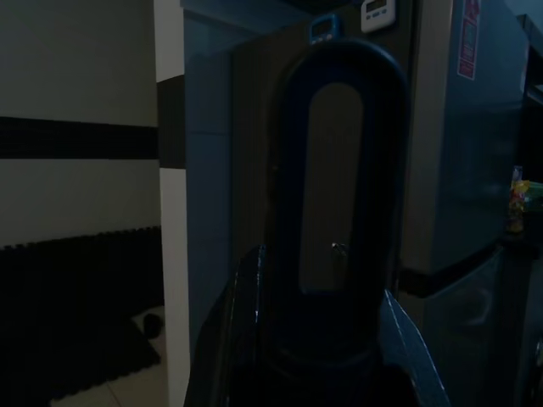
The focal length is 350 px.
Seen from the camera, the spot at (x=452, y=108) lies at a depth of 526 millimeters.
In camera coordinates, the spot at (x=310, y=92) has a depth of 67 millimeters.
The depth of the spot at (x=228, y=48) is 890 millimeters.
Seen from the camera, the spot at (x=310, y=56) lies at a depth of 65 millimeters.
